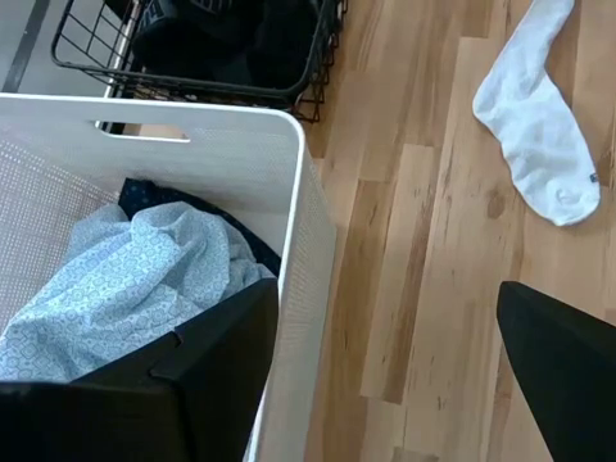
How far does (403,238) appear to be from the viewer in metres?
0.452

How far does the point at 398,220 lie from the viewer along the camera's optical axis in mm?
457

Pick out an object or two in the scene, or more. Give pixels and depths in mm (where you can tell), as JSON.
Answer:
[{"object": "crumpled light blue patterned cloth", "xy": [131, 289], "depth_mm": 295}, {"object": "dark navy cloth", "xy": [149, 199]}]

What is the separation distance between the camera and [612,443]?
0.062 m

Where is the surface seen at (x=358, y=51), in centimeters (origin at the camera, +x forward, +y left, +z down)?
(51.8, -6.4, -22.4)

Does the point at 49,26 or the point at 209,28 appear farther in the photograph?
the point at 49,26

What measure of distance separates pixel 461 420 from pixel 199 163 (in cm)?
35.0

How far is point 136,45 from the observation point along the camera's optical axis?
42.9 centimetres

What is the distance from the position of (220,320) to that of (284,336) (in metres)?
0.189

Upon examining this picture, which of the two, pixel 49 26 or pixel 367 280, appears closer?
pixel 367 280

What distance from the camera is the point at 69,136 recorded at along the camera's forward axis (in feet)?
1.213

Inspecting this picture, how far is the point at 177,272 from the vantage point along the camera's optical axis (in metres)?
0.328

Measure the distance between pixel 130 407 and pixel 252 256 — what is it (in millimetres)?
403

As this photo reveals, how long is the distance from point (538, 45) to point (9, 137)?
539 mm

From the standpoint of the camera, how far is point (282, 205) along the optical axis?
0.448 metres

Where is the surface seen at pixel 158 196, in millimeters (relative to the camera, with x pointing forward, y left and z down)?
(436, 149, -34)

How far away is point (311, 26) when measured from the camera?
426 mm

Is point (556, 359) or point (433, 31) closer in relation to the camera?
point (556, 359)
